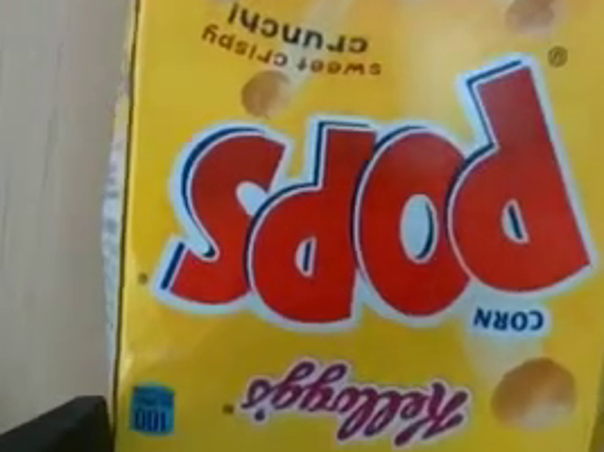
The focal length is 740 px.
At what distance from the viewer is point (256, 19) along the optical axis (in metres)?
0.10

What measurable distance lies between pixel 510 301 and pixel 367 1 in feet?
0.15

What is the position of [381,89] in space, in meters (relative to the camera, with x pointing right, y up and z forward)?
(0.011, 0.018, 0.103)

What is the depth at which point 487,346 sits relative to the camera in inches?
4.05

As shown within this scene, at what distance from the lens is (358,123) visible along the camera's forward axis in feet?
0.34

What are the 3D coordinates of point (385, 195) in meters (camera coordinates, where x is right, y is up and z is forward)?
(0.012, 0.004, 0.103)

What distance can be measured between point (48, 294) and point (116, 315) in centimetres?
4.8

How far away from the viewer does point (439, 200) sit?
0.10m

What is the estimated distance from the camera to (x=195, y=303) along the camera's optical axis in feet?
0.34

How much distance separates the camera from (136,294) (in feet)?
0.34

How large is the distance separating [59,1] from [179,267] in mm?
72

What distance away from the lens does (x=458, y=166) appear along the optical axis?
103 mm

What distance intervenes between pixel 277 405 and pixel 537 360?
0.04m

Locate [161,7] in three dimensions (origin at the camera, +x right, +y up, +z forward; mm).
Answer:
(-19, 30, 104)

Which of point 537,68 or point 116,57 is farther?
point 116,57

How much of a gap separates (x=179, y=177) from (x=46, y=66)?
0.194 feet

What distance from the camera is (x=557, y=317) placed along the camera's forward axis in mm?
103

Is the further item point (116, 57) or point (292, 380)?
point (116, 57)

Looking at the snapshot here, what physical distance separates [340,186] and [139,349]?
0.120 ft

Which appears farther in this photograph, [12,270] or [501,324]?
[12,270]

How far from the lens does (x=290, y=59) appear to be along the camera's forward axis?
10.3 centimetres
